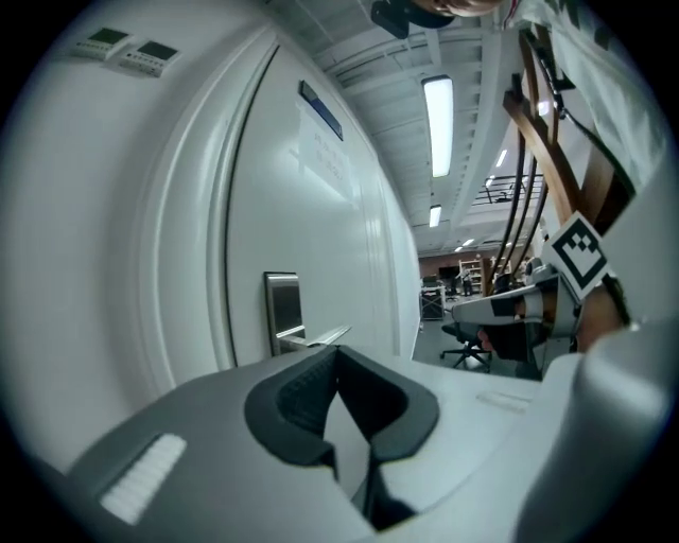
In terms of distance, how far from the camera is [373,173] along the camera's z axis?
899 mm

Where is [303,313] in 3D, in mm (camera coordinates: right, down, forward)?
(-66, 82, 302)

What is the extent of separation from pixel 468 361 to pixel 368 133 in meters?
2.55

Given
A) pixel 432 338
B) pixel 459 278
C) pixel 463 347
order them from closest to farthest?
pixel 463 347
pixel 432 338
pixel 459 278

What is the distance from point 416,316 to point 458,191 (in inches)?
84.28

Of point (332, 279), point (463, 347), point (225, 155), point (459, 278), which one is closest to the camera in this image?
point (225, 155)

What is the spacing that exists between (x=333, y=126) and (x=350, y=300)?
0.65 m

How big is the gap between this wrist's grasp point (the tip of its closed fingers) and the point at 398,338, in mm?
939

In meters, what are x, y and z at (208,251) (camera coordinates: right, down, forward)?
(-0.159, -0.024, 0.165)

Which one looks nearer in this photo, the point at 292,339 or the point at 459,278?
the point at 292,339

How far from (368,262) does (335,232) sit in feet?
0.81

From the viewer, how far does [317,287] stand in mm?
347

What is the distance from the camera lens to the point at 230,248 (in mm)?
192

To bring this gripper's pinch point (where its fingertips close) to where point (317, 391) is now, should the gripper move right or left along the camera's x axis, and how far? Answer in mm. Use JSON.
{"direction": "left", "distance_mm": 20}

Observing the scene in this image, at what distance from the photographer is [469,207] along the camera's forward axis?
2182mm

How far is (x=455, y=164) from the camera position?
1514 mm

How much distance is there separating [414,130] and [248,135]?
165.7 centimetres

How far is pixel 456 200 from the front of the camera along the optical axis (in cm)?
231.1

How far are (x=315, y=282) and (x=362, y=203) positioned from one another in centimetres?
46.6

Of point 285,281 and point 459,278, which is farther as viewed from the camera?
point 459,278

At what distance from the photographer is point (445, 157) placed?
3.588ft

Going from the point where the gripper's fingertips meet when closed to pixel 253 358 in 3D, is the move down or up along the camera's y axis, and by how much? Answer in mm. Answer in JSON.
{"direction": "down", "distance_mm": 74}

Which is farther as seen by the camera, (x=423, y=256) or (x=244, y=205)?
(x=423, y=256)

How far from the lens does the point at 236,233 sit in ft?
0.65

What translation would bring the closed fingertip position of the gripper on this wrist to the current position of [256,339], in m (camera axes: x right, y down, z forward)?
(-0.128, 0.047, 0.099)

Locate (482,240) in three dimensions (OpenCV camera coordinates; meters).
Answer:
(3.735, -0.806, 3.300)

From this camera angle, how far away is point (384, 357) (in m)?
0.09
